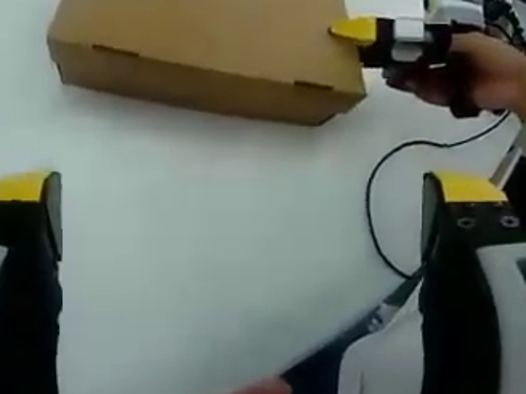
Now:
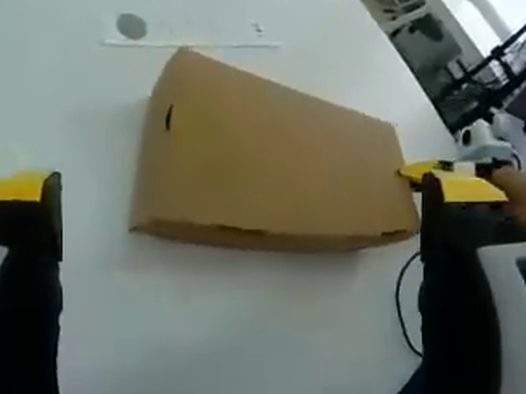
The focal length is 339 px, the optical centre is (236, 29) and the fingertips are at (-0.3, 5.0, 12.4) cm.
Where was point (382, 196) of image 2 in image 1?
[315, 48]
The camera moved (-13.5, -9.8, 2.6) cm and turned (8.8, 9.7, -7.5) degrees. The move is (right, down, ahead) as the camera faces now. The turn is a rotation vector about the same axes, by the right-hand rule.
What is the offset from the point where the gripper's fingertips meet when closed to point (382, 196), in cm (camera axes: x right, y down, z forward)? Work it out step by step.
In image 1: (315, 48)
Lens distortion: too large to triangulate
Depth by eye ~ 29.6 cm
Right of the camera ~ 15.1 cm
Down from the camera ~ 17.2 cm
Offset = (right, down, depth) - fingertips = (15.1, 17.2, 29.6) - (-0.3, 5.0, 12.4) = (15.4, 12.2, 17.2) cm
Between the fingers? no
